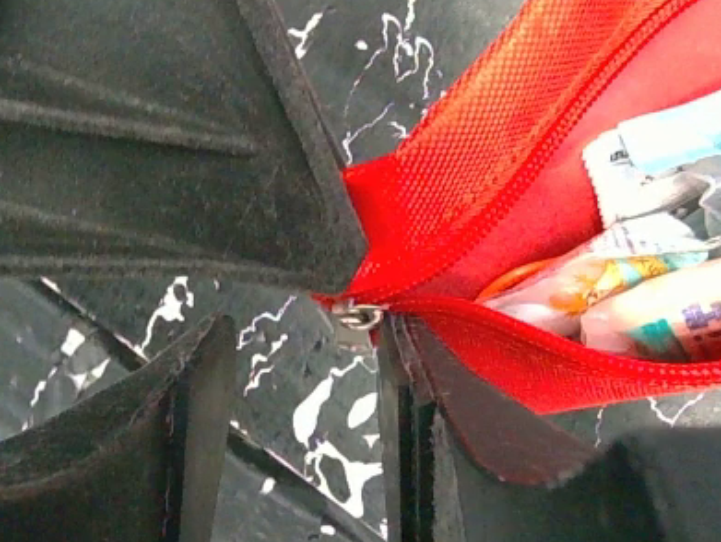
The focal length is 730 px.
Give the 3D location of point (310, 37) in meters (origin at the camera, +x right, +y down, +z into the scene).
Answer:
(-0.016, -0.076, 0.234)

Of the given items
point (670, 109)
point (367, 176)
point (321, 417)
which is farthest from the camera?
point (321, 417)

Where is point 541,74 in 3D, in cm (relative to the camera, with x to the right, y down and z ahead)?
(3.2, -3.5, 12.8)

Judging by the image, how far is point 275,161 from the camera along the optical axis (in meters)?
0.111

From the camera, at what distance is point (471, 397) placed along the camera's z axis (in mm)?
96

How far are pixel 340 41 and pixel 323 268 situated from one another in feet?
0.419

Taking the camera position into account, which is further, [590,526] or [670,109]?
[670,109]

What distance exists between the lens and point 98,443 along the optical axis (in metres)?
0.079

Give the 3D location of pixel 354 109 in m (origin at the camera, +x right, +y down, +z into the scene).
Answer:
(-0.002, -0.053, 0.234)

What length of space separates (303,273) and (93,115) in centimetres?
4.8

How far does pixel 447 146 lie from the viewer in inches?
4.92

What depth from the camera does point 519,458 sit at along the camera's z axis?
73 millimetres

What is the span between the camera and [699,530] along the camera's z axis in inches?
1.29

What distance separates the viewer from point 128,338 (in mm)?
272

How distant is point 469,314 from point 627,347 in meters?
0.032

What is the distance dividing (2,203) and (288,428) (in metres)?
0.174

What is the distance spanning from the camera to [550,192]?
0.166 m

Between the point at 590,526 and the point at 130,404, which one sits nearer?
the point at 590,526

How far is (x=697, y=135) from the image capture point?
154 millimetres

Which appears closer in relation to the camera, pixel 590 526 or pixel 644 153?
pixel 590 526

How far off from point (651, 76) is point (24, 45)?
0.123 m

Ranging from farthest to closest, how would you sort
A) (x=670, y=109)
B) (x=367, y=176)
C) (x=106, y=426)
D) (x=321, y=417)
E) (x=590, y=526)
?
(x=321, y=417) → (x=670, y=109) → (x=367, y=176) → (x=106, y=426) → (x=590, y=526)

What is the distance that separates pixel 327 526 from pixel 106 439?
0.196 metres
